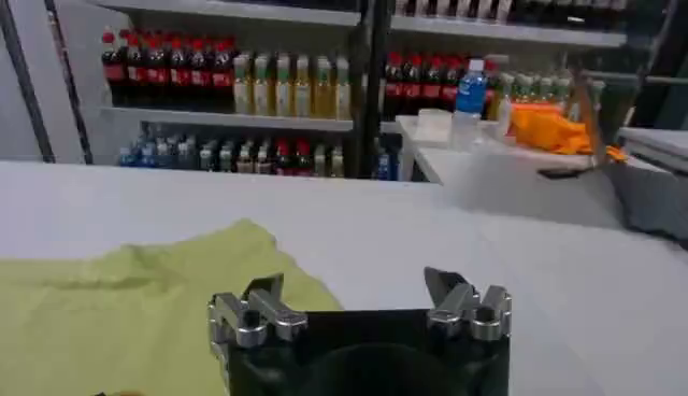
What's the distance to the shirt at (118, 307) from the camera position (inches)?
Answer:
12.6 inches
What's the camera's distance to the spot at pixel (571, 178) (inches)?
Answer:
29.4 inches
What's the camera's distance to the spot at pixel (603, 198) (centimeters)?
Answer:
65.8 centimeters
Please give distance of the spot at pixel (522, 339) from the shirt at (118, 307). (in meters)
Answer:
0.371 meters
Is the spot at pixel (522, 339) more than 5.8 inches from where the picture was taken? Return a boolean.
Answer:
true
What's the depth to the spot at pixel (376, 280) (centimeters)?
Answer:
38.9 centimeters
